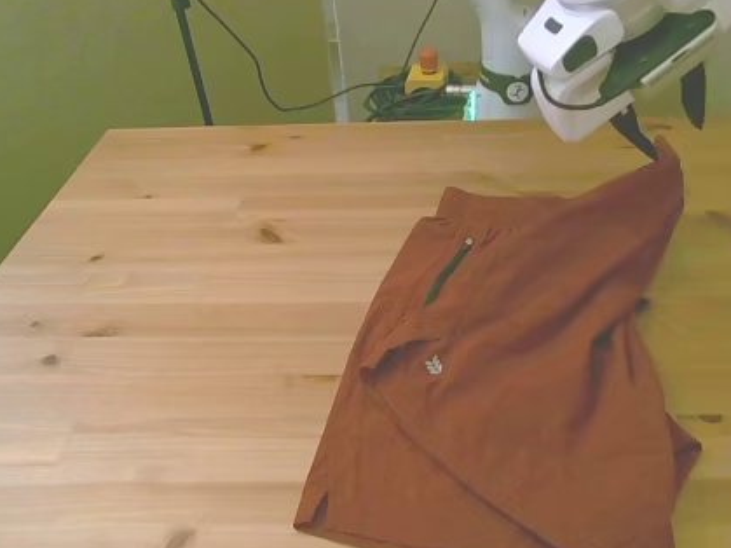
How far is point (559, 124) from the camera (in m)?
0.600
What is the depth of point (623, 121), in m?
0.637
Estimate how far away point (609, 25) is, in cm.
53.9
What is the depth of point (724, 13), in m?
0.600
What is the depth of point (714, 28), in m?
0.605
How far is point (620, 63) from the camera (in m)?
0.594
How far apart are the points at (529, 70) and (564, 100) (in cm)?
4.4
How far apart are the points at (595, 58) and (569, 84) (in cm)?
2.9
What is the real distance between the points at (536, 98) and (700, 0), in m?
0.159
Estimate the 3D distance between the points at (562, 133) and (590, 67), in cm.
6.7
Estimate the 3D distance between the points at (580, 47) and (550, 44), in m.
0.025
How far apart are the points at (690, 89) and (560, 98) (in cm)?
14.9
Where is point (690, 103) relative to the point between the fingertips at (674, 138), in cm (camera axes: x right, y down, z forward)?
0.5, -3.2, -2.6
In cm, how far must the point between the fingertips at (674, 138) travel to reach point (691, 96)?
5.3
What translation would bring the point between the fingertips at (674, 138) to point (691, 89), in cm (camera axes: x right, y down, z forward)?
0.0, -4.3, -4.3
